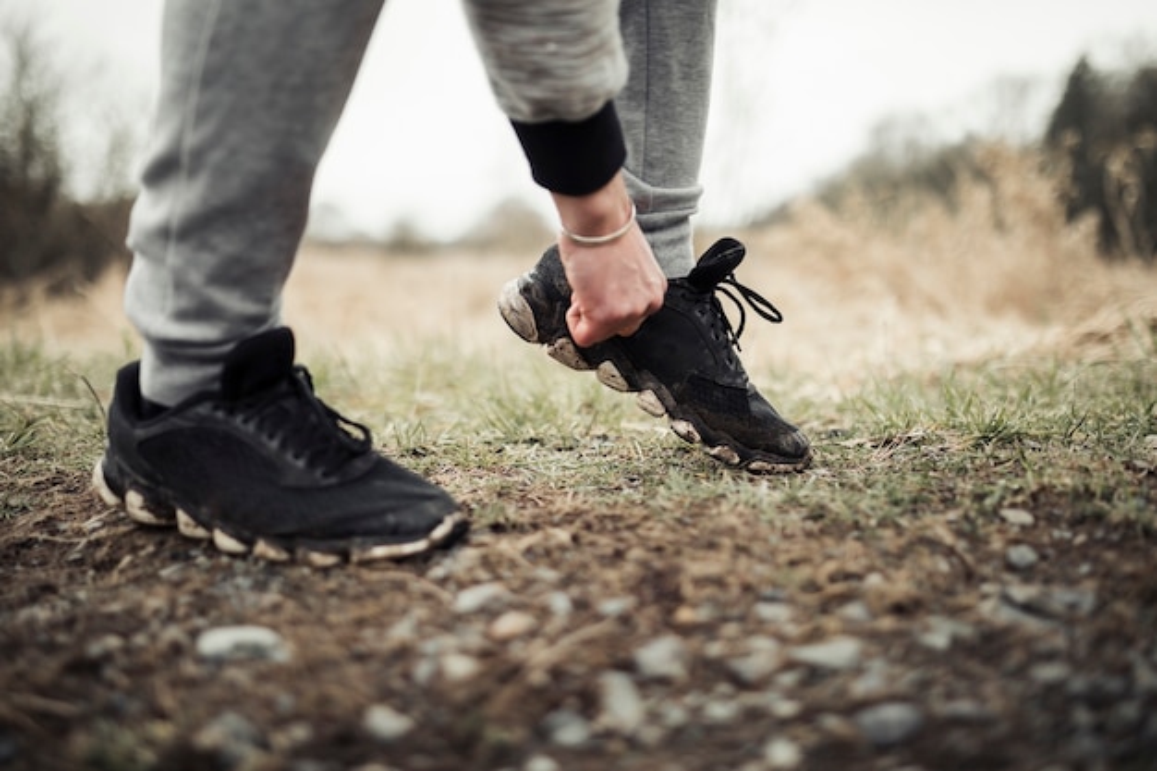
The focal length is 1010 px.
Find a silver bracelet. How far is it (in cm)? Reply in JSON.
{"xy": [601, 237], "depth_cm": 79.8}
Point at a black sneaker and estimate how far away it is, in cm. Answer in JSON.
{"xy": [267, 470], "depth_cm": 73.2}
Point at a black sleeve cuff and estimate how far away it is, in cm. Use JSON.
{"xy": [575, 152], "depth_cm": 73.8}
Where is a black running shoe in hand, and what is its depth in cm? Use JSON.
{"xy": [673, 357], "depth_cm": 92.2}
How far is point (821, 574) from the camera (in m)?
0.682
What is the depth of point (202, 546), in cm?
77.5
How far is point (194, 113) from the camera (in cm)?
67.1
